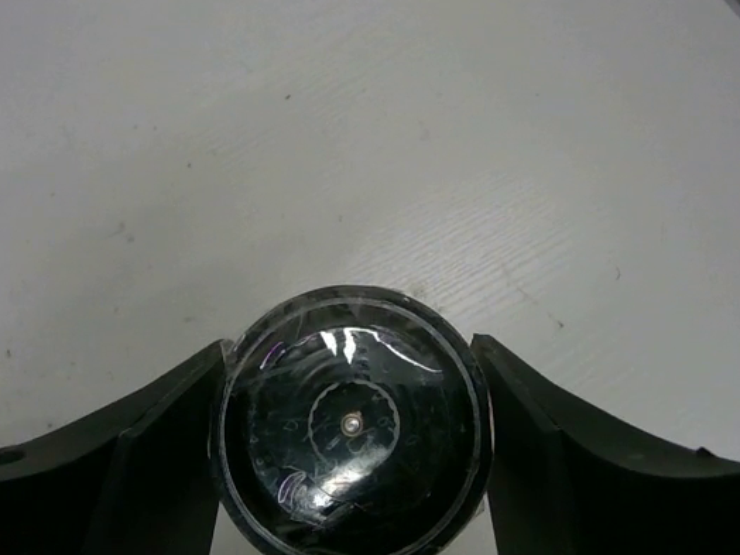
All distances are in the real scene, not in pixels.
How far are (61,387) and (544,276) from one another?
0.229 metres

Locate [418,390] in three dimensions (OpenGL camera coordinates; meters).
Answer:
(0.010, -0.023, -0.115)

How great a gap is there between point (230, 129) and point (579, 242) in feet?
0.595

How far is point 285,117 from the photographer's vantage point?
0.283 metres

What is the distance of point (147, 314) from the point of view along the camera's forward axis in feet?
0.852

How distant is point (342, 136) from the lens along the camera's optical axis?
0.280m

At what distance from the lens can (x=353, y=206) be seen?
270 mm

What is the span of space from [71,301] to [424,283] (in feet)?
0.548

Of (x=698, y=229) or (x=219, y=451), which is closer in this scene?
(x=219, y=451)

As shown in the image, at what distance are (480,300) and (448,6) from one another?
16.2 cm

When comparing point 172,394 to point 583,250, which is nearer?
point 172,394

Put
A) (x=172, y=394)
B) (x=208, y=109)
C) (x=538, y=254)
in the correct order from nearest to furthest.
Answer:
1. (x=172, y=394)
2. (x=538, y=254)
3. (x=208, y=109)

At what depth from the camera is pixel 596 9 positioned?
296 millimetres

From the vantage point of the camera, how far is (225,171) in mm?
277

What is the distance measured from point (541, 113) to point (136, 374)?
234 millimetres

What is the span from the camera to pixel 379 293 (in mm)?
124

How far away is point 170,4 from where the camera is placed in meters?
0.302

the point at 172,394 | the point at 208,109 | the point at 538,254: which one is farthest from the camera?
the point at 208,109

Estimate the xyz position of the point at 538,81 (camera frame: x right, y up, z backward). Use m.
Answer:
(0.087, 0.102, -0.286)

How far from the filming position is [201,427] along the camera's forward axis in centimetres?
11.4

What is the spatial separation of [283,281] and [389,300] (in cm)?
14.8

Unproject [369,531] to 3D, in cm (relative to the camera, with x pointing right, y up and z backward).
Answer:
(0.0, -5.0, -10.9)

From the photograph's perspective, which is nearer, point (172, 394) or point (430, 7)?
point (172, 394)
